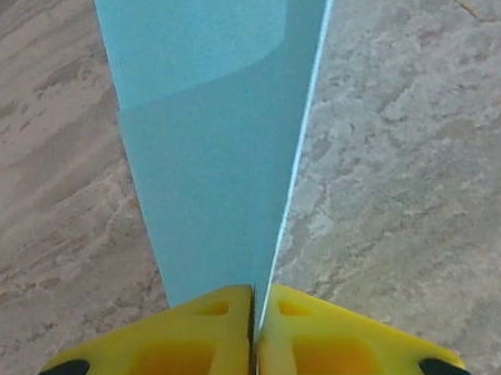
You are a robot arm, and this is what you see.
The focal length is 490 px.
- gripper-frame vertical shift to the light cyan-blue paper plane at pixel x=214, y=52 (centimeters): 4 up
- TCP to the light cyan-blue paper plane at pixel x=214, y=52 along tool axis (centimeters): 4
